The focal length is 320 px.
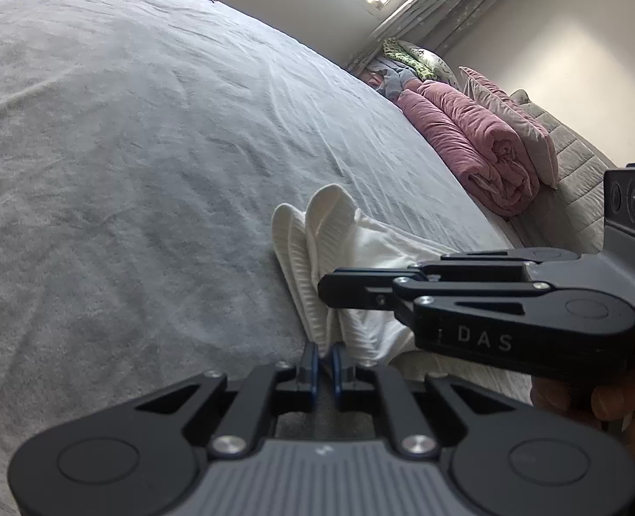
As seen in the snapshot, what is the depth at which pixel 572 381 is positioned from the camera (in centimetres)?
7.6

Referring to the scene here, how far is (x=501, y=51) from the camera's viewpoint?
5.696ft

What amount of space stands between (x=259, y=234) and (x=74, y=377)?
0.463ft

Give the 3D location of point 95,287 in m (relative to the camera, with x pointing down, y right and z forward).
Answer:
(0.011, -0.095, 0.114)

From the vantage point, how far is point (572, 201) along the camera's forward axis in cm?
113.2

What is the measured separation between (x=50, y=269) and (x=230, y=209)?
121mm

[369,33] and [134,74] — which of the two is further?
[369,33]

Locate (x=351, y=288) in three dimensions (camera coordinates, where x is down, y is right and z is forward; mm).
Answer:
(16, 17, 166)

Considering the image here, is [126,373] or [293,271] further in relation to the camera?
[293,271]

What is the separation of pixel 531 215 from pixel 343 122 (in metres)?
1.170

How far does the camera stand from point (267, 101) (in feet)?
1.246

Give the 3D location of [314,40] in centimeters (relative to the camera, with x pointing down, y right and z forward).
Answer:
(-160.0, -2.6, 198.4)

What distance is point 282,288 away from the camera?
18.7cm

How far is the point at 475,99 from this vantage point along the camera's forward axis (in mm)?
1255

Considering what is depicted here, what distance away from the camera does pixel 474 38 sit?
196.6cm

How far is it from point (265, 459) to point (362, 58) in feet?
8.176

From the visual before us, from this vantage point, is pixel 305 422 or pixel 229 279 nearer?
pixel 305 422

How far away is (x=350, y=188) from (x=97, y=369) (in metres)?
0.304

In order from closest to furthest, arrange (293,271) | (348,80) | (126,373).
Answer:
(126,373), (293,271), (348,80)

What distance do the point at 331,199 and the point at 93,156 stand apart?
15.4cm

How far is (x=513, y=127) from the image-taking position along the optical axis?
107.2cm

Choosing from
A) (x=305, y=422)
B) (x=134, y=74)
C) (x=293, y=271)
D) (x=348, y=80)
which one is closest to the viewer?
(x=305, y=422)

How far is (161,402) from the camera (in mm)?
75
